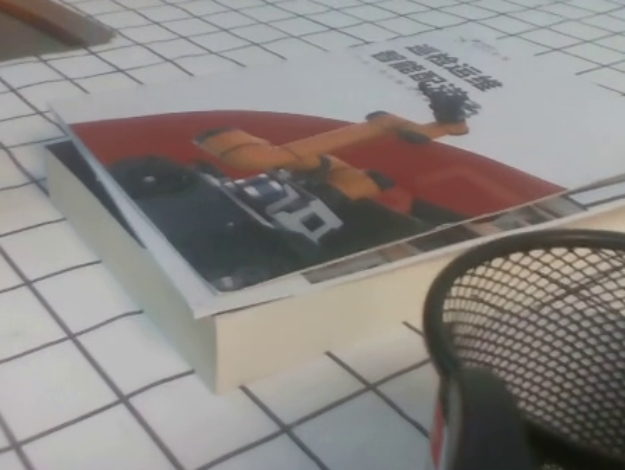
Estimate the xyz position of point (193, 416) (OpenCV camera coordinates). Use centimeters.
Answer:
(-4.3, 6.6, 30.1)

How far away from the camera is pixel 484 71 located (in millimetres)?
512

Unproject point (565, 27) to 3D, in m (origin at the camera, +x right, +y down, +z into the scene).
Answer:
(0.225, -0.184, 0.757)

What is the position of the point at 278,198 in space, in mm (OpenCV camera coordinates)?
(-15, -16, 371)

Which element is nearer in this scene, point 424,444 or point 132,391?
point 424,444

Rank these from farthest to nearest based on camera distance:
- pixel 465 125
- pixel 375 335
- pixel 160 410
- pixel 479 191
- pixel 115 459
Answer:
1. pixel 465 125
2. pixel 479 191
3. pixel 375 335
4. pixel 160 410
5. pixel 115 459

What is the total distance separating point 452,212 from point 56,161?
19.4cm

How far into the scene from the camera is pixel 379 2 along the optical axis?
0.819 metres

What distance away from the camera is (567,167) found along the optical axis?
404 mm

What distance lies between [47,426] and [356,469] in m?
0.110

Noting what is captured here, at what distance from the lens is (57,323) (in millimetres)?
350

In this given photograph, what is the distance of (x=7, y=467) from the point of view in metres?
0.278

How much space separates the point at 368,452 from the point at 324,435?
1.7cm

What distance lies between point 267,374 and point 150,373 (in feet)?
0.147

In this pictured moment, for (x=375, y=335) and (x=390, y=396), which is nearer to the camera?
(x=390, y=396)

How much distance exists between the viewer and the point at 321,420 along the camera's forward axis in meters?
0.300

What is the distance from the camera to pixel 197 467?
0.914ft

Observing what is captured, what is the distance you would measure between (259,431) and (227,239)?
8.2cm

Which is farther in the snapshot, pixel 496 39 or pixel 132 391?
pixel 496 39

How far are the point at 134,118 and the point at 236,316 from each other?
0.180 meters

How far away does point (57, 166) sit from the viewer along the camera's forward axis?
0.414 m

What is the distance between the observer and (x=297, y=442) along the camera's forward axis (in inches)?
11.41

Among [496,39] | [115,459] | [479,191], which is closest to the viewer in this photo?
[115,459]
